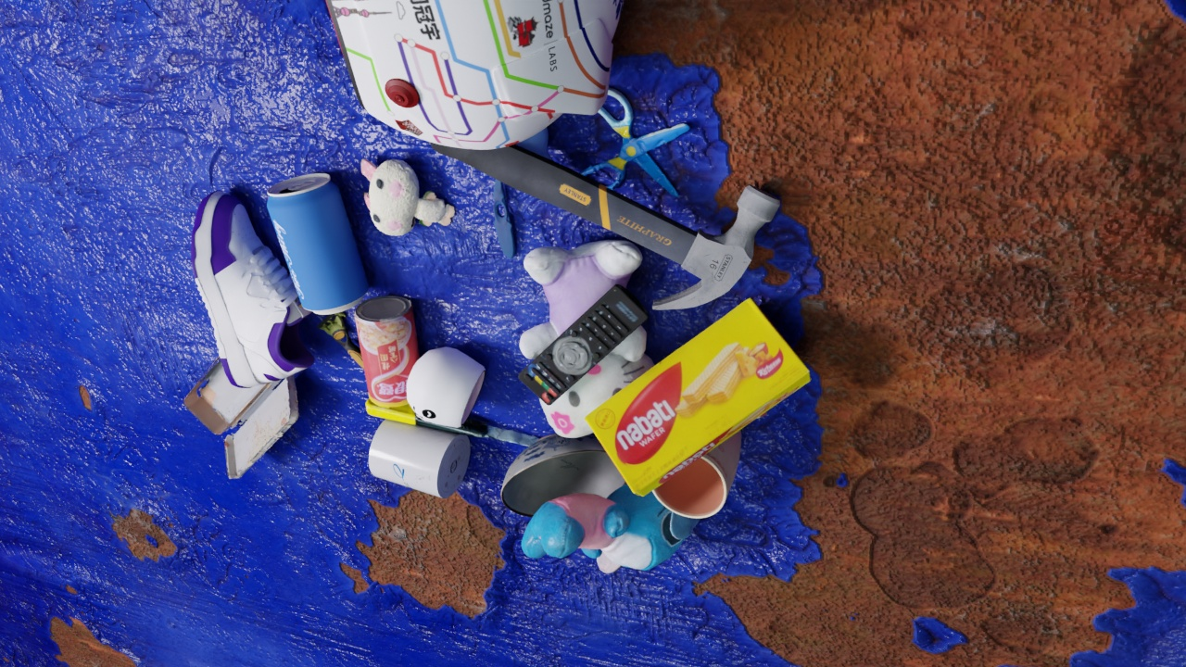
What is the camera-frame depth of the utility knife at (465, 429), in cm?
104.6
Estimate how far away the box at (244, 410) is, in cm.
117.2
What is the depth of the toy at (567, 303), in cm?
87.5
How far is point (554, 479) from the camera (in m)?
0.955
